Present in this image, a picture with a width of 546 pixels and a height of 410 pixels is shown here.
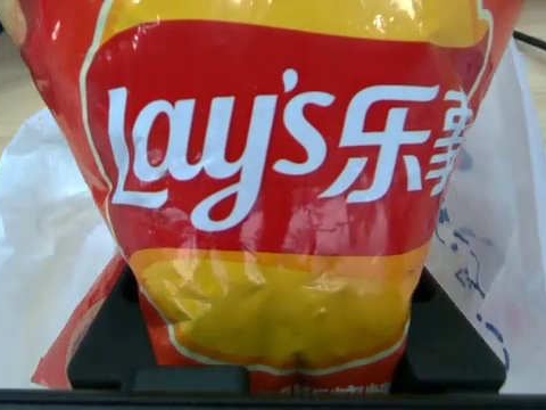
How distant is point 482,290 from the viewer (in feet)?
0.54

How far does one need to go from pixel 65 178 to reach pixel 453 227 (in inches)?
8.24

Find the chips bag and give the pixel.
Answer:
[272,205]

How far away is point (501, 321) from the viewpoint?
15.4cm

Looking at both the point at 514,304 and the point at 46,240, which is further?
the point at 46,240

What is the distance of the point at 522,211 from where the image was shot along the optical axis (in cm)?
15.4

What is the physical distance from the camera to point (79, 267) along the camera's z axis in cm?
21.8

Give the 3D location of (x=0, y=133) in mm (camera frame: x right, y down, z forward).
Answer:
(-273, -71, 347)

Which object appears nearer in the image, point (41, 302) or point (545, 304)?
point (545, 304)

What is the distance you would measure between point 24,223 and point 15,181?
2.3cm

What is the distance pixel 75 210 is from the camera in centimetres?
22.0

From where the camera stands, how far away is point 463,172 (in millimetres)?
175

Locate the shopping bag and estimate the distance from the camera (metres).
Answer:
[5, 238], 0.165 metres

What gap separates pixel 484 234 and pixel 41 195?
22.2 cm

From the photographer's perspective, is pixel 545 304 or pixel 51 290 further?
pixel 51 290

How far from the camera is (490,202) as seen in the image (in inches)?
6.47

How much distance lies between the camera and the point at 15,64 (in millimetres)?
408

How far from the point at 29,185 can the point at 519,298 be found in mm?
232

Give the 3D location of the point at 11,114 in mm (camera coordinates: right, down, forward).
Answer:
(-270, -94, 361)
